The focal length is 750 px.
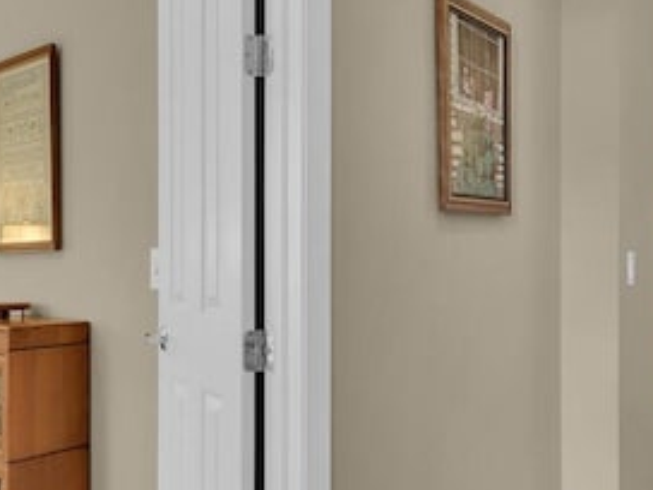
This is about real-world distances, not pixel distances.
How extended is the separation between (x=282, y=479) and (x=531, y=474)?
131cm

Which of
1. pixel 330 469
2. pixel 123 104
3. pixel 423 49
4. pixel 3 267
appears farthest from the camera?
pixel 3 267

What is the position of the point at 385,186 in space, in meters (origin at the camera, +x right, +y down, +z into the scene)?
(0.15, -0.15, 1.89)

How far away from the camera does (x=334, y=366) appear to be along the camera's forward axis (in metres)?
1.71

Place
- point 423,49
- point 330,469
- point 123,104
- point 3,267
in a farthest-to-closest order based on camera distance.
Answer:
point 3,267, point 123,104, point 423,49, point 330,469

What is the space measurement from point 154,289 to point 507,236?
1.14 m

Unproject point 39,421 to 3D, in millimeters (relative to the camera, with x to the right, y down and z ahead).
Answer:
(-900, 556, 2365)

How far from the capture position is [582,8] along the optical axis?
9.13 ft

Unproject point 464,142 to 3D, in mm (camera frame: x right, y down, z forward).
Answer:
(405, -297, 2203)

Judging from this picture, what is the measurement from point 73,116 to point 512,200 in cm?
152

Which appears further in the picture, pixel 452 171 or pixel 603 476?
pixel 603 476

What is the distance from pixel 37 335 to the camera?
93.1 inches

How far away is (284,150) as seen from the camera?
1.60 metres

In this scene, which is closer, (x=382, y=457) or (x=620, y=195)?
(x=382, y=457)

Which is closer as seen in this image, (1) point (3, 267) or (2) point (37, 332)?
(2) point (37, 332)

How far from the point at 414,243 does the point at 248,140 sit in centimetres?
58

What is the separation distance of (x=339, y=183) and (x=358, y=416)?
1.81 feet

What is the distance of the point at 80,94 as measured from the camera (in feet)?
8.53

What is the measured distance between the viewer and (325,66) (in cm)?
165

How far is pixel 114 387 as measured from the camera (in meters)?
2.43

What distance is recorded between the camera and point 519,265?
100 inches

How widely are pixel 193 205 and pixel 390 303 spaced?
0.55 meters

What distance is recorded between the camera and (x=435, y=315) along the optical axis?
81.7 inches
